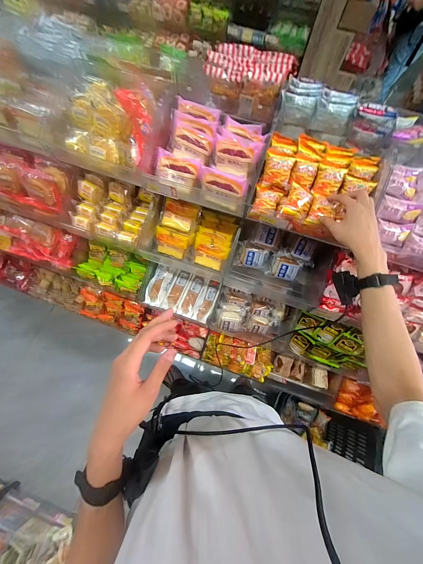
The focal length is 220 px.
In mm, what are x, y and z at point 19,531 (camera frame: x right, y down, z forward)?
(-1009, 1309, 1166)

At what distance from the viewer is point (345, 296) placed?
0.47 meters

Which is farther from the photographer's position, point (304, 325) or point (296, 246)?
point (304, 325)

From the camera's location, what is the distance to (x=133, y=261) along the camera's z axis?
97.4 cm

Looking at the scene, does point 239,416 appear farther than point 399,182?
No

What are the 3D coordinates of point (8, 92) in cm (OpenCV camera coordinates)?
(-61.2, -57.2, 67.1)

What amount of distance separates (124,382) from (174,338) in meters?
0.11

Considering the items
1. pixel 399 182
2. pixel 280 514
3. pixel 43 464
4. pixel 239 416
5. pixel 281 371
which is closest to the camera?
pixel 280 514

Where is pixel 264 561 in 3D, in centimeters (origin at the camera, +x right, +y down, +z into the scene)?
(4.4, 23.0, 18.2)

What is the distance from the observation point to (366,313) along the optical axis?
429 millimetres

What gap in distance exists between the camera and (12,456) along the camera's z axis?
1.49 m

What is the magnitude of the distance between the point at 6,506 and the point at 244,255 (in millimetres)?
1941

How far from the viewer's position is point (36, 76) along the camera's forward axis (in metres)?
0.72

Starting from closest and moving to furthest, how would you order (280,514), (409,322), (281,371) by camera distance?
(280,514) → (409,322) → (281,371)

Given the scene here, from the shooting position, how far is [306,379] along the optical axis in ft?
3.68

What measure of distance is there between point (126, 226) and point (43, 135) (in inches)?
13.38

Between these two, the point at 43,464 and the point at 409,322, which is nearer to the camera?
the point at 409,322

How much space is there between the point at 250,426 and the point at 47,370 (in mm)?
1911

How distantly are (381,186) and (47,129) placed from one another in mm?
941

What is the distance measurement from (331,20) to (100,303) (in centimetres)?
242.7

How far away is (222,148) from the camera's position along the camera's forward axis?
1.974 feet

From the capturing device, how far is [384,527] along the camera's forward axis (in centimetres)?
20.9

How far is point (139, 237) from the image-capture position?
30.10 inches
